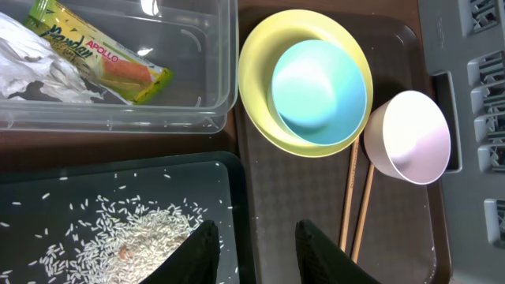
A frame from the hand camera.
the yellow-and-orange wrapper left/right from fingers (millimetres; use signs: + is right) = -145
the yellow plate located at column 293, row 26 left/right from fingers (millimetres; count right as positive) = 50
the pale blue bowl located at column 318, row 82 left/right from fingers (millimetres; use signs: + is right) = 84
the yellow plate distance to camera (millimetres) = 324
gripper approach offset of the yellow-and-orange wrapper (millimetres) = 192
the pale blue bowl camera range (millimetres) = 336
